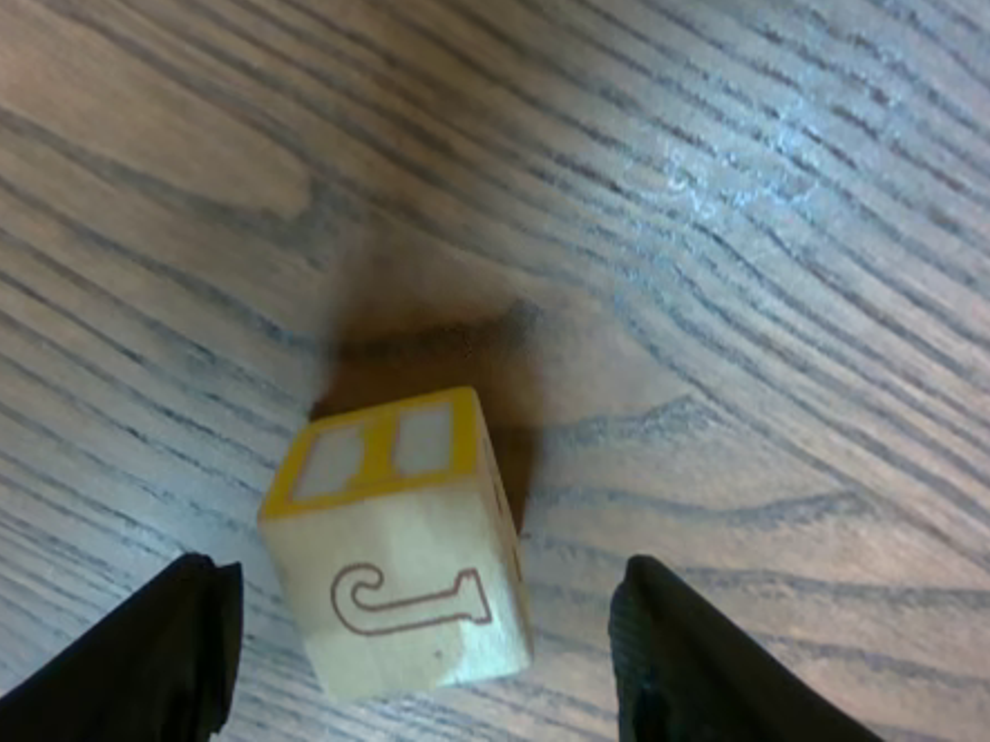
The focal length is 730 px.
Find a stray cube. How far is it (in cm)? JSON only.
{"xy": [387, 526], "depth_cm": 9.1}
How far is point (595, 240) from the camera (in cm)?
10.8
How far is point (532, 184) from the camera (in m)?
0.11
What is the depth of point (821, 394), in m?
0.11
